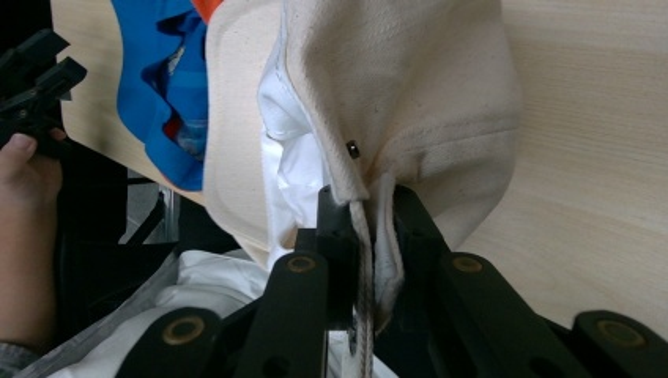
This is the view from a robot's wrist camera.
Point x=612, y=161 is at a depth of 17 cm.
Taking depth into account, point x=180, y=226 and point x=399, y=207 are 49 cm apart.
Looking through the camera, point x=638, y=172 is about 17 cm away.
From the lens, point x=399, y=207 is about 9 cm away.
From the viewpoint of this photo, point x=46, y=178 is 40 cm away.
Point x=180, y=226 is at a depth of 51 cm.
Of point x=93, y=123 and point x=386, y=214, the more remote from the camera is point x=93, y=123.
The estimated distance from point x=93, y=123 to point x=638, y=172 is 56 cm.
